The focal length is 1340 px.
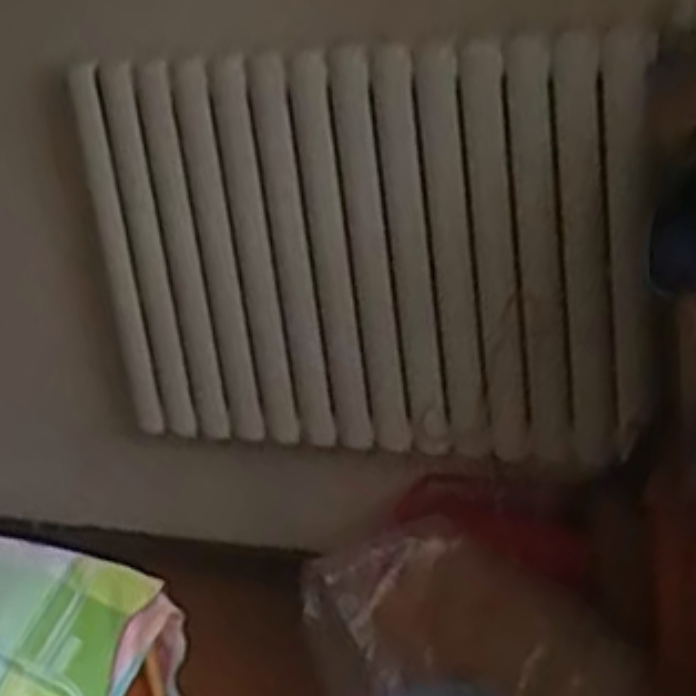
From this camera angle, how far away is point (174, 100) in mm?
2011

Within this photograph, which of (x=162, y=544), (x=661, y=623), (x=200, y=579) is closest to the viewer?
(x=661, y=623)

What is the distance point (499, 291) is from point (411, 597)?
489 millimetres

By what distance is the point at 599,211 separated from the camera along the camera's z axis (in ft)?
5.646

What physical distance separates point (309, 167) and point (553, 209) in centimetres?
36.5

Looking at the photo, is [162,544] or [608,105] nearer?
[608,105]

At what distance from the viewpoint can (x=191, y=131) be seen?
6.635 ft

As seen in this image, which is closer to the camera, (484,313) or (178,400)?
(484,313)

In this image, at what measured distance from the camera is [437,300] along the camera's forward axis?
78.32 inches

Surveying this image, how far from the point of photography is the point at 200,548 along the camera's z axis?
2.224 metres

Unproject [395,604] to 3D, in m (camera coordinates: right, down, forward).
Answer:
(0.074, 0.396, 2.052)

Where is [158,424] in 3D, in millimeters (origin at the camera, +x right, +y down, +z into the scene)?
(-324, 131, 2286)

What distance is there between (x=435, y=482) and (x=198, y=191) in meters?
0.593

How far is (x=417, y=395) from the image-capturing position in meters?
2.060

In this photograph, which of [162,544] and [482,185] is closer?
[482,185]

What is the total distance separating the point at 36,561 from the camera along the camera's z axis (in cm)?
161.3

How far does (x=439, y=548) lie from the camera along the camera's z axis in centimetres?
203.5

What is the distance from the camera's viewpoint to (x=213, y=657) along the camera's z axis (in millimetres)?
1913

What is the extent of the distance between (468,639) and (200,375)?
2.018 feet

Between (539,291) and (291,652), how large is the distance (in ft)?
2.069

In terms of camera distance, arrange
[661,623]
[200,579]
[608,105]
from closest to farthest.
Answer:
[608,105] → [661,623] → [200,579]

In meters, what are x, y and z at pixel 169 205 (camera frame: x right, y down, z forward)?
(-0.277, -0.221, 2.101)

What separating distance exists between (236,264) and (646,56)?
740mm
